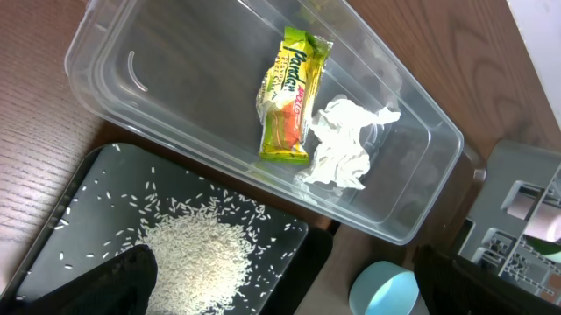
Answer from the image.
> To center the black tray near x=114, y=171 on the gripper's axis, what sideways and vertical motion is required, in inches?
Left by 5.5in, then down by 1.7in.
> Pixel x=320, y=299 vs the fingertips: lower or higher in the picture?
Lower.
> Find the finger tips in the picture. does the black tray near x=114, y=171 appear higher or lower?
Higher.
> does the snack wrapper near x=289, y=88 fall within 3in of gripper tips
Nope.
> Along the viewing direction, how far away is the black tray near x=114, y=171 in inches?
9.3in.
